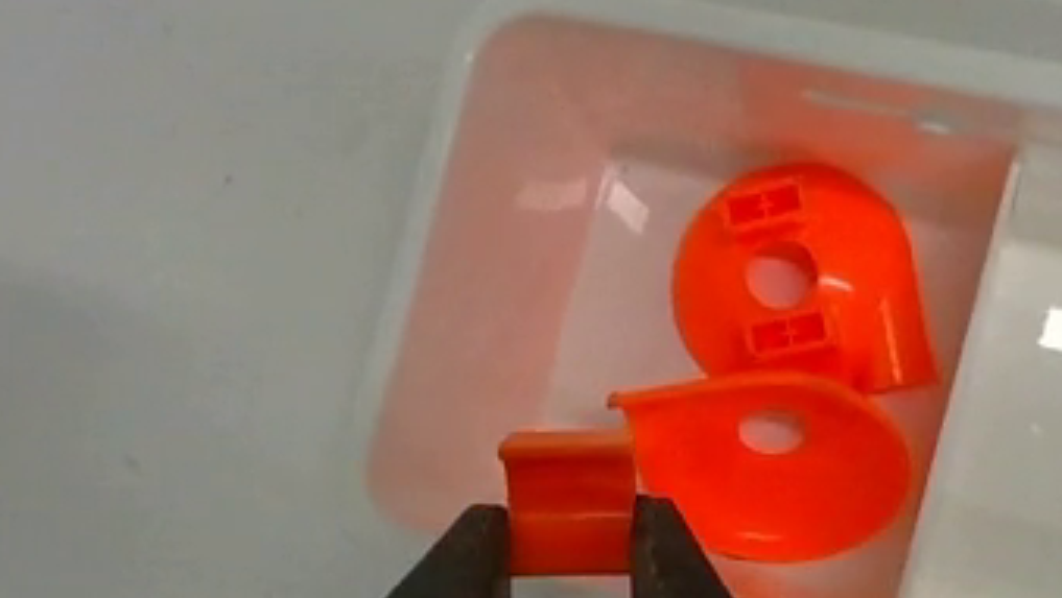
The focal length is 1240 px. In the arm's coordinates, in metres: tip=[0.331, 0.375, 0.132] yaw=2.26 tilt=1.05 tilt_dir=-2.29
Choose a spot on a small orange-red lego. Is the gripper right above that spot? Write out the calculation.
Small orange-red lego: pixel (568, 493)
Where the gripper would land: (573, 529)
Offset right in the image ≈ -0.001 m
Offset up in the image ≈ 0.005 m
Image right, in the arm's axes = (cos(yaw), sin(yaw)) = (cos(2.26), sin(2.26)) = (-0.636, 0.772)
Image up, in the arm's axes = (-sin(yaw), cos(yaw)) = (-0.772, -0.636)
Move = offset right · image right + offset up · image up = -0.001 · (-0.636, 0.772) + 0.005 · (-0.772, -0.636) = (-0.003, -0.004) m
Target = tip + move = (0.331, 0.375) + (-0.003, -0.004) = (0.328, 0.371) m
Length of the move = √((-0.003)² + (-0.004)²) = 0.005 m
Lined up (within 0.02 m)? 0.005 < 0.02, so yes
